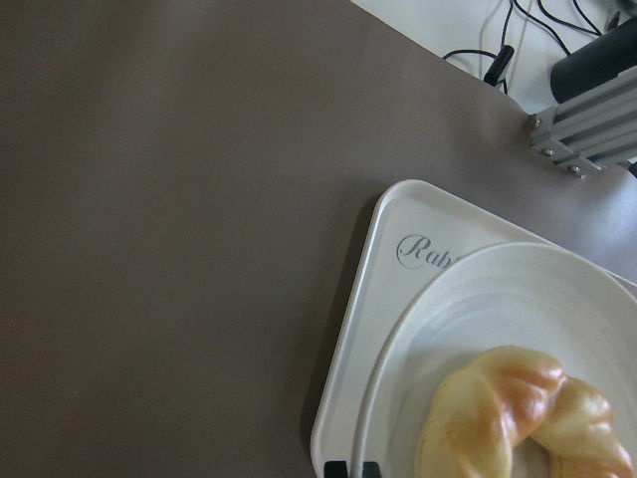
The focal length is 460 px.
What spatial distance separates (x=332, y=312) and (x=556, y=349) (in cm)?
14.0

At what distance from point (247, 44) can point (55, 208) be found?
0.168 metres

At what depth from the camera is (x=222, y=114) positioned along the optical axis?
312mm

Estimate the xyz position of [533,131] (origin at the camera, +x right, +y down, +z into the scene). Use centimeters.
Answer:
(18.8, -9.6, 40.4)

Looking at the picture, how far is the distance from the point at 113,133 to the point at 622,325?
0.307m

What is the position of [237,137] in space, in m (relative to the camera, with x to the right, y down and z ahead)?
(-0.055, -0.070, 0.314)

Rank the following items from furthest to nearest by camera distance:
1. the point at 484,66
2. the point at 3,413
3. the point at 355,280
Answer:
the point at 484,66
the point at 355,280
the point at 3,413

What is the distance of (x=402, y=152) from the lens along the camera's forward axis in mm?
361

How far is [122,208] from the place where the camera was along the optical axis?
0.281 m

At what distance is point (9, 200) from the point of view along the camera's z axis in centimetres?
25.9

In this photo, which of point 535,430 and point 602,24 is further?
point 602,24

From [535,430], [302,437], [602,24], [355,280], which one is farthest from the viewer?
[602,24]

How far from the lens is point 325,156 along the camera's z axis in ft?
1.104

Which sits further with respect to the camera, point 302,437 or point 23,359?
point 302,437

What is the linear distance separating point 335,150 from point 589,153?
8.79 inches

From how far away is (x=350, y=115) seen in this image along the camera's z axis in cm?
34.8

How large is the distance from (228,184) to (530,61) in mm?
453

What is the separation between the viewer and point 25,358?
0.827 feet

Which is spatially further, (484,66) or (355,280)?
(484,66)

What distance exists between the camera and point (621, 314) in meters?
0.239

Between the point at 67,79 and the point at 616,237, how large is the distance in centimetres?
47.0

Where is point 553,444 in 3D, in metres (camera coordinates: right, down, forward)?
(0.104, 0.090, 0.204)

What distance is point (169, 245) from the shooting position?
0.288 metres
